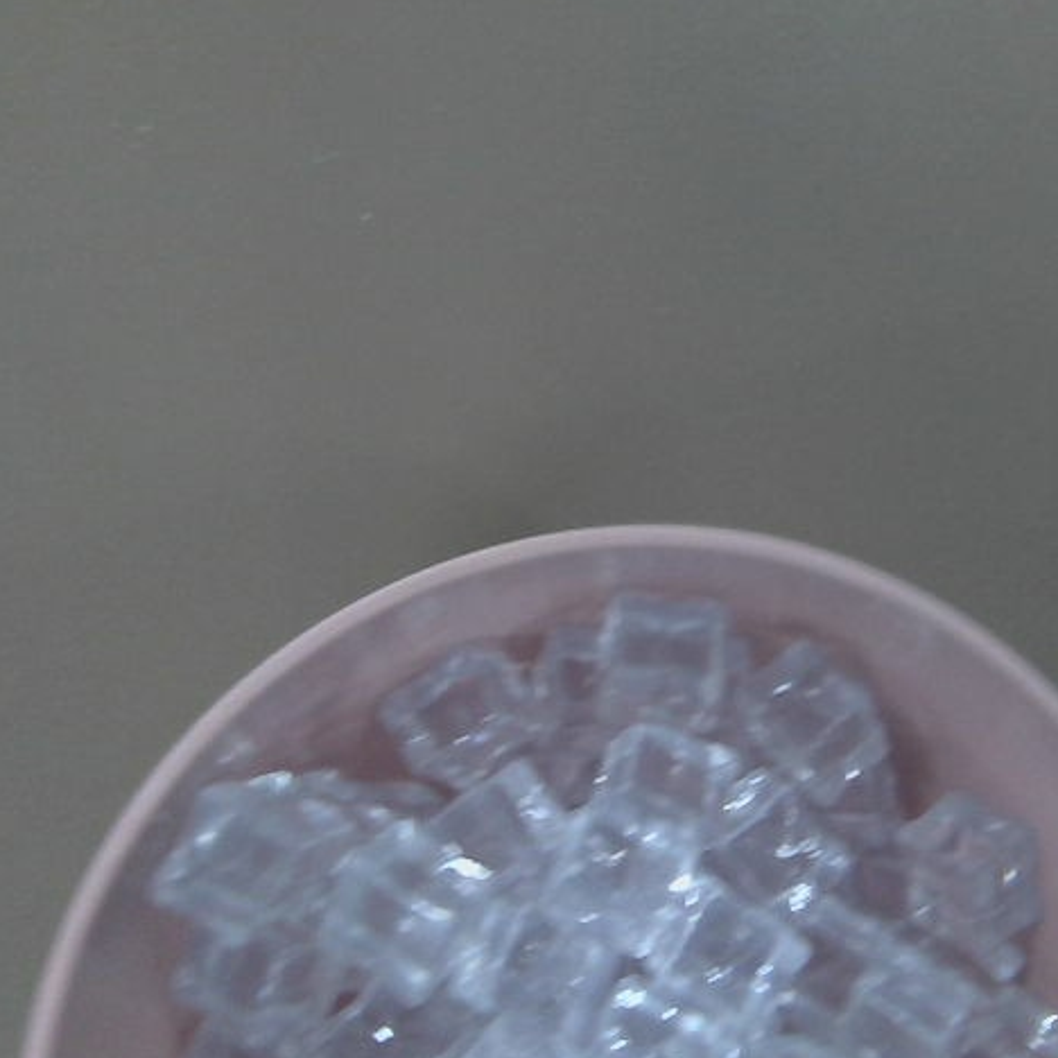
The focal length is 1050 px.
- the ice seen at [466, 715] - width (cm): 2.9
